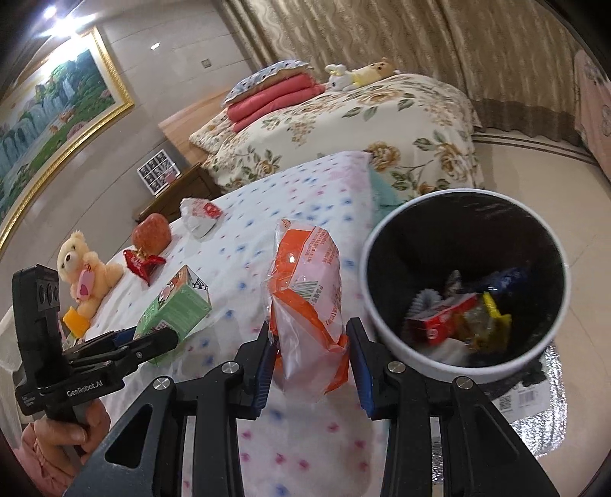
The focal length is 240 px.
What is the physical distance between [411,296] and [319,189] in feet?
0.617

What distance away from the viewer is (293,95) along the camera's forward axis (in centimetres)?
108.9

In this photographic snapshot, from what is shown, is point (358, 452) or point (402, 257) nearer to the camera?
point (358, 452)

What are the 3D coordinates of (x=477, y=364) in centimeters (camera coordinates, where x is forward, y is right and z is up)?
(16.9, 16.1, -9.9)

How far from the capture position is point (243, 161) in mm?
1169

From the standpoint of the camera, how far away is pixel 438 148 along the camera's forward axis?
58.6cm

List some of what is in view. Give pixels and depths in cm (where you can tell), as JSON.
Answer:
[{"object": "crumpled white wrapper", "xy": [201, 218], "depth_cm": 34.8}, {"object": "white-rimmed trash bin", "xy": [382, 321], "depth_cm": 16.2}, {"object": "teddy bear", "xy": [86, 275]}, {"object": "red packet", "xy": [143, 264], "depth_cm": 33.8}, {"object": "apple", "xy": [151, 235], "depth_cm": 38.8}, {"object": "orange-and-clear plastic snack bag", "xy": [309, 291]}]

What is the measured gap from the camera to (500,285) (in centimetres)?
20.3

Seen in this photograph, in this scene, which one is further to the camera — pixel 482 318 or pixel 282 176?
pixel 282 176

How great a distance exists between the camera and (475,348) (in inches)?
6.80

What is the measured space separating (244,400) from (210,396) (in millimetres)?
12

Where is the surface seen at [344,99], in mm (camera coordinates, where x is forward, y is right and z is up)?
(792, 140, 667)

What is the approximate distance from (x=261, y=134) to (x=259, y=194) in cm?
84.2

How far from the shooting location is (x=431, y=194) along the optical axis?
0.230 metres

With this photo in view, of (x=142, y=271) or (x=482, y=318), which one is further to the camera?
(x=142, y=271)

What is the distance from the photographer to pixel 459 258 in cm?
26.8

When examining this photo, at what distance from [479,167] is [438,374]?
0.862 m

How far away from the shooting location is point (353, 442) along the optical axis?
10.2cm
